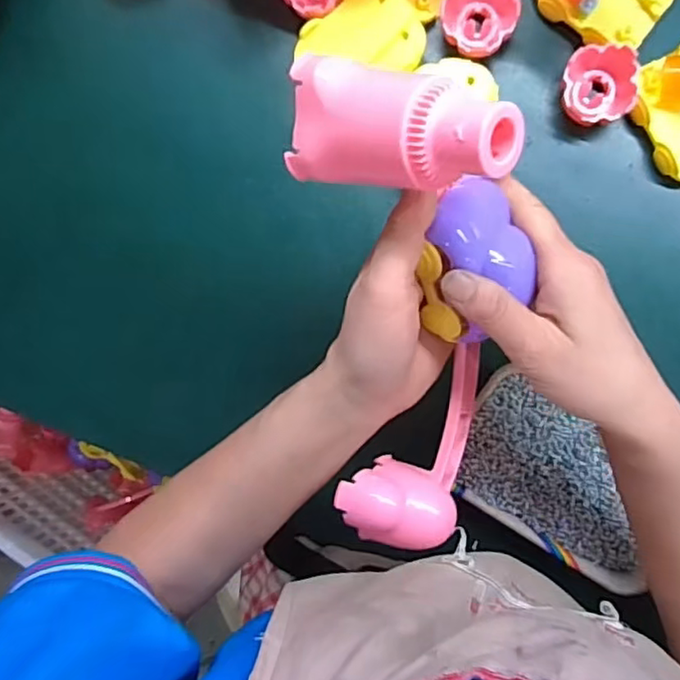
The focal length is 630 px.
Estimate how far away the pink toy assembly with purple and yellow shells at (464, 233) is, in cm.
31.9
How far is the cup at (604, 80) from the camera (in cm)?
42.8
